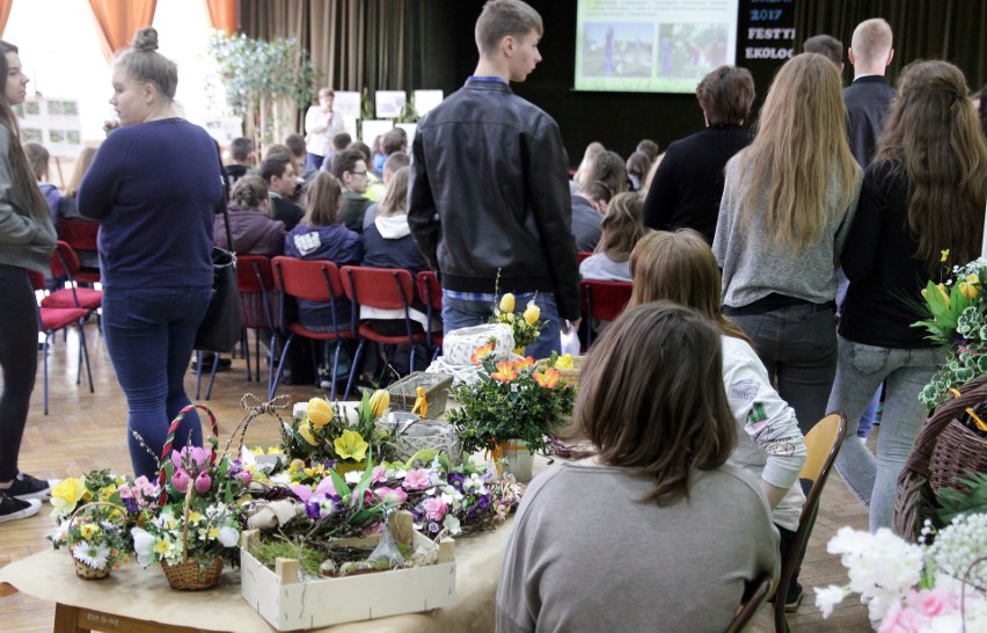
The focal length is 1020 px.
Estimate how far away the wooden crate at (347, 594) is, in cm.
152.8
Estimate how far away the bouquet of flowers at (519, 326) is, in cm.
270.3
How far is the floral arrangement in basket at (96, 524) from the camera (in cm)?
168.8
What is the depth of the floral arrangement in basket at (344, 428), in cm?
196.3
